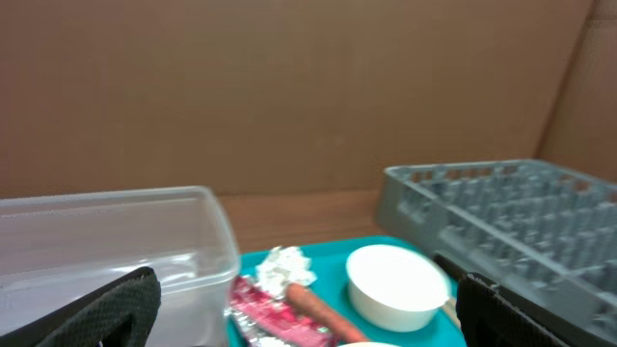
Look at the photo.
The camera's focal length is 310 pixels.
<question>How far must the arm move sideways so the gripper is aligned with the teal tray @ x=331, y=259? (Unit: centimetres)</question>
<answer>3.3 cm to the right</answer>
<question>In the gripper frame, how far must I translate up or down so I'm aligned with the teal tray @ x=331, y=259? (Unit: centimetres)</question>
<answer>25.2 cm down</answer>
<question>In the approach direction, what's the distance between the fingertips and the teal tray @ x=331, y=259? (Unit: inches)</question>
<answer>11.7 in</answer>
